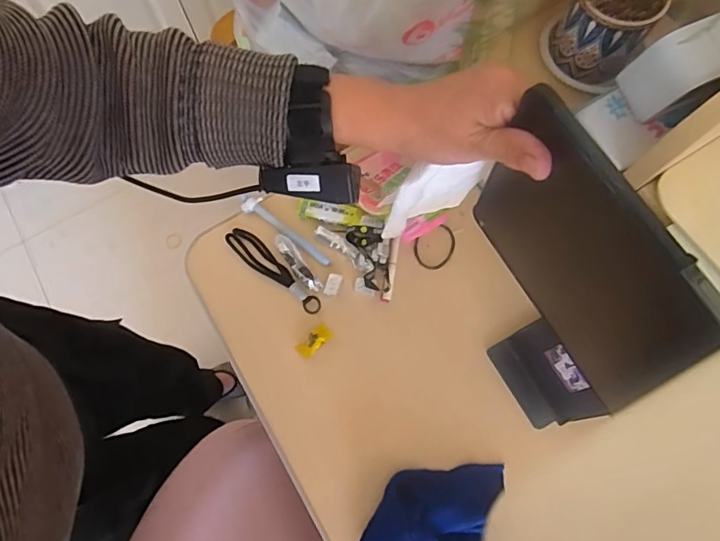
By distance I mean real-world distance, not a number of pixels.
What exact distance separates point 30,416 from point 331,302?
0.354 m

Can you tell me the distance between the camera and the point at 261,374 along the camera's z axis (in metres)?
0.606

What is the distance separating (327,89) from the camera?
30.3 cm

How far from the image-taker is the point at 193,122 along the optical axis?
0.304m

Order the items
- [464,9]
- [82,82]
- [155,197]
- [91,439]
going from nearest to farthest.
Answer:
[82,82]
[464,9]
[91,439]
[155,197]

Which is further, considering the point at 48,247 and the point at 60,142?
the point at 48,247

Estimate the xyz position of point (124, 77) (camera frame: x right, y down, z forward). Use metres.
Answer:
(-0.141, -0.116, 0.280)

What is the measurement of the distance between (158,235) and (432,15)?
1120 mm

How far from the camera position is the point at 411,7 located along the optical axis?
0.419 m

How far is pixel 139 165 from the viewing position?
331mm

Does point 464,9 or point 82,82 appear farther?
point 464,9

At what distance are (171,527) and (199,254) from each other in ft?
1.003

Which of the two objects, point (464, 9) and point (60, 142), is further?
point (464, 9)

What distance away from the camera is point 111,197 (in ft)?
4.357

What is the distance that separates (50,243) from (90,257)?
118mm

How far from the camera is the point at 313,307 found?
596mm

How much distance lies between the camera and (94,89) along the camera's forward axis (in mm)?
280

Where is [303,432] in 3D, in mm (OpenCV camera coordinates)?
(-69, 195, 592)

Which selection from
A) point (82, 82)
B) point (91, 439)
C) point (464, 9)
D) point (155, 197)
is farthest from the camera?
point (155, 197)

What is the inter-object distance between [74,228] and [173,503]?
114.8cm

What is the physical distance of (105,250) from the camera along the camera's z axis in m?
1.403

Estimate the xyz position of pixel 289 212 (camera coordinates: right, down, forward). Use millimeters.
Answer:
(-93, -75, 622)

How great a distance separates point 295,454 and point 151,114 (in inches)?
17.08
